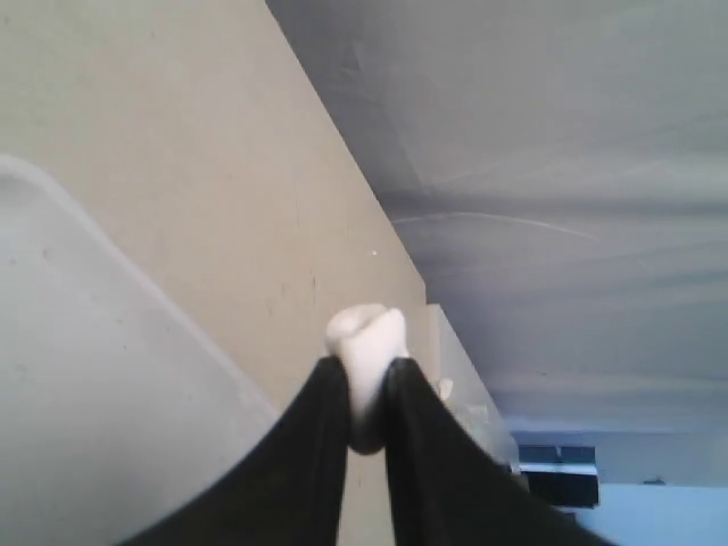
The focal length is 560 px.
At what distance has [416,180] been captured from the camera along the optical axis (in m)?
0.814

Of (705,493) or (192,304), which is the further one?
(705,493)

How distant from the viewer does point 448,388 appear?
855 mm

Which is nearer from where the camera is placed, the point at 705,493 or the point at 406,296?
the point at 406,296

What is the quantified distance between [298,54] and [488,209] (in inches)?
15.18

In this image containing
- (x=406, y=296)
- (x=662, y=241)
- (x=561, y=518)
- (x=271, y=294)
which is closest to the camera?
(x=561, y=518)

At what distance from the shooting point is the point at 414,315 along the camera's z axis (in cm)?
79.9

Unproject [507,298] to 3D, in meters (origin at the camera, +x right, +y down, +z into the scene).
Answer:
(0.289, 0.102, 1.114)

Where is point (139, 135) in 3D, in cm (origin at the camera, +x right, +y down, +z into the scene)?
(-10.5, -5.3, 26.6)

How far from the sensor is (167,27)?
0.299 metres

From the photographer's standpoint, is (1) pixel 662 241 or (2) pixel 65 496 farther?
(1) pixel 662 241

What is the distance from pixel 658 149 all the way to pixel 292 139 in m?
0.518

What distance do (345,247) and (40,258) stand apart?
1.160 feet

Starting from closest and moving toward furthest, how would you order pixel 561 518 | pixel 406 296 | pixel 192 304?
1. pixel 561 518
2. pixel 192 304
3. pixel 406 296

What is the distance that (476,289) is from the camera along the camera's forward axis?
1093mm

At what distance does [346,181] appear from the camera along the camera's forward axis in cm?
57.5

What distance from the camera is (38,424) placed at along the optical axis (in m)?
0.192

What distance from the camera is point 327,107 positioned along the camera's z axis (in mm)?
706

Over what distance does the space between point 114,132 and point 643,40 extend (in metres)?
0.556

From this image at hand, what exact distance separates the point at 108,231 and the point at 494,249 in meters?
0.799

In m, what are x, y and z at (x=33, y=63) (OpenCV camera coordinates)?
(-0.123, -0.069, 0.211)

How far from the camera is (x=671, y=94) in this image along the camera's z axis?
65.4cm

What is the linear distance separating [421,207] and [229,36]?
0.544 m
